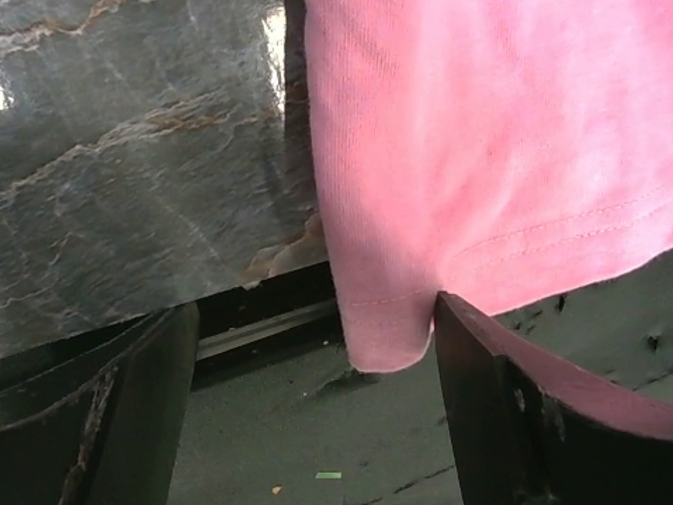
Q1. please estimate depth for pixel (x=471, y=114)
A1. ~135 mm

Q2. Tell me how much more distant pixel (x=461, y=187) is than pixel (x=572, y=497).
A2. ~71 mm

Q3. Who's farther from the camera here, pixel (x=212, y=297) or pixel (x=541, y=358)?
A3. pixel (x=212, y=297)

